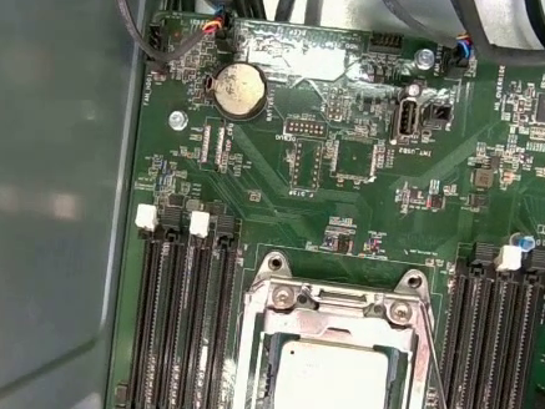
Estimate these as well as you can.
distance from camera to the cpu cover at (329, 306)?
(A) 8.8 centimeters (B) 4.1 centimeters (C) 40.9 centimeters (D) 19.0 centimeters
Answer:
D
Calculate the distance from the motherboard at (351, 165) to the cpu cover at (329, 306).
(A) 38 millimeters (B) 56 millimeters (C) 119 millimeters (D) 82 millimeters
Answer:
B
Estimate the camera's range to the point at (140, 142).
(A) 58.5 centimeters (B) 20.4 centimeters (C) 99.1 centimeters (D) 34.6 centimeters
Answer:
B
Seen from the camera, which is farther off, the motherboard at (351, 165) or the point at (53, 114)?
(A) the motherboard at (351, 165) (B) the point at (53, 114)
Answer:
A
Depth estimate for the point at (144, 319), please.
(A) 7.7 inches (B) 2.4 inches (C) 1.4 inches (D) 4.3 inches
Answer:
A
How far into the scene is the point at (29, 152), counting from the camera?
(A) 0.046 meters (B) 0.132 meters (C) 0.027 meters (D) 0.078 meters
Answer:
B
